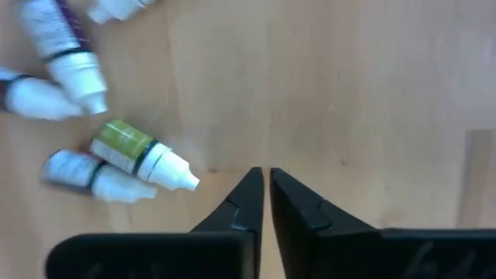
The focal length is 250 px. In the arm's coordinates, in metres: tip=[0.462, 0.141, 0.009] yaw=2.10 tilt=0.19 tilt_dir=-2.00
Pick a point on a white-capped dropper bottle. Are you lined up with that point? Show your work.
White-capped dropper bottle: pixel (74, 170)
Spot straight below the gripper: (272, 170)
Error right in the picture ≈ -0.089 m
Error up in the picture ≈ 0.003 m
Picture right, in the arm's axes = (cos(yaw), sin(yaw)) = (cos(2.10), sin(2.10)) = (-0.505, 0.863)
Picture up, in the arm's axes = (-sin(yaw), cos(yaw)) = (-0.863, -0.505)
Move = error right * picture right + error up * picture up = -0.089 * (-0.505, 0.863) + 0.003 * (-0.863, -0.505) = (0.042, -0.078) m
New position = tip + move = (0.462, 0.141) + (0.042, -0.078) = (0.504, 0.063) m
Distance to move = sqrt(0.042^2 + (-0.078)^2) = 0.089 m
Lined up (within 0.02 m)? 0.089 >= 0.02, so no
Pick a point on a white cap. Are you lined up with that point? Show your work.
White cap: pixel (164, 170)
Spot straight below the gripper: (272, 170)
Error right in the picture ≈ -0.048 m
Error up in the picture ≈ 0.003 m
Picture right, in the arm's axes = (cos(yaw), sin(yaw)) = (cos(2.10), sin(2.10)) = (-0.505, 0.863)
Picture up, in the arm's axes = (-sin(yaw), cos(yaw)) = (-0.863, -0.505)
Move = error right * picture right + error up * picture up = -0.048 * (-0.505, 0.863) + 0.003 * (-0.863, -0.505) = (0.022, -0.043) m
New position = tip + move = (0.462, 0.141) + (0.022, -0.043) = (0.484, 0.098) m
Distance to move = sqrt(0.022^2 + (-0.043)^2) = 0.048 m
Lined up (within 0.02 m)? 0.048 >= 0.02, so no
